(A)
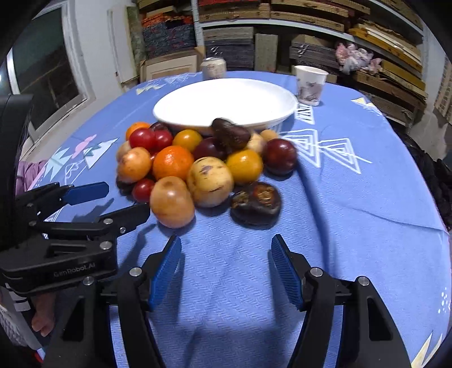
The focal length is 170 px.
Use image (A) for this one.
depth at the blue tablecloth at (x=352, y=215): 5.7 inches
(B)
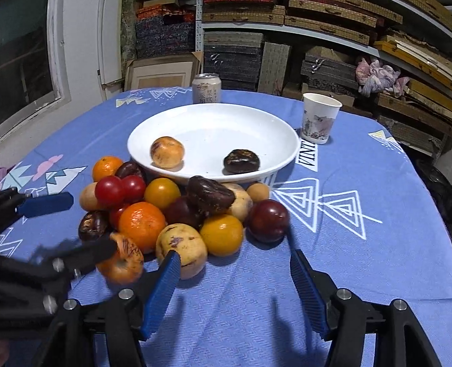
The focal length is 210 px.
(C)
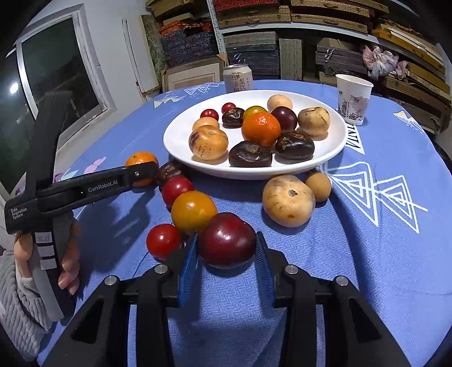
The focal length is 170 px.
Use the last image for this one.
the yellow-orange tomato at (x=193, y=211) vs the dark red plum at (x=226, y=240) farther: The yellow-orange tomato
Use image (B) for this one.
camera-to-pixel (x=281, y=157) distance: 10.9 inches
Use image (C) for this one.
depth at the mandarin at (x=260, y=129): 7.0 inches
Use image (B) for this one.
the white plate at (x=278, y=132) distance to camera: 13.2 inches
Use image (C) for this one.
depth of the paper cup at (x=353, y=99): 7.9 inches
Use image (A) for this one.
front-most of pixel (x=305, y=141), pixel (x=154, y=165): Pixel (x=154, y=165)
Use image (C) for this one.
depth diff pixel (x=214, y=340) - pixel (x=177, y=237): -1.7 inches
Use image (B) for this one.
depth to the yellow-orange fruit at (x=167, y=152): 9.5 inches
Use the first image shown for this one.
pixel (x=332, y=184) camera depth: 6.8 inches
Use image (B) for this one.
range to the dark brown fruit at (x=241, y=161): 9.7 inches
